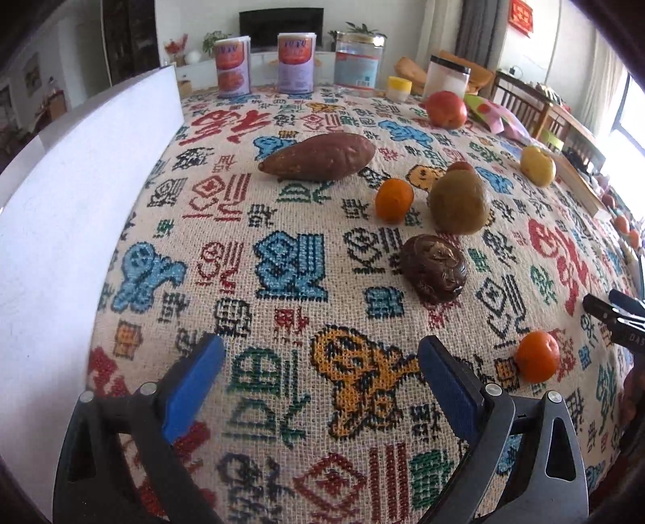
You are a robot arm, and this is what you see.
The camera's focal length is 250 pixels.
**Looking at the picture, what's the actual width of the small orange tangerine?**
0.025 m.

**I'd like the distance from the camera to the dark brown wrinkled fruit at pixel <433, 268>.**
0.127 m.

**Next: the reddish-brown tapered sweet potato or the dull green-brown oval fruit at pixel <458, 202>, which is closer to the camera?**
The dull green-brown oval fruit.

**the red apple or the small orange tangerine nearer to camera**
The small orange tangerine.

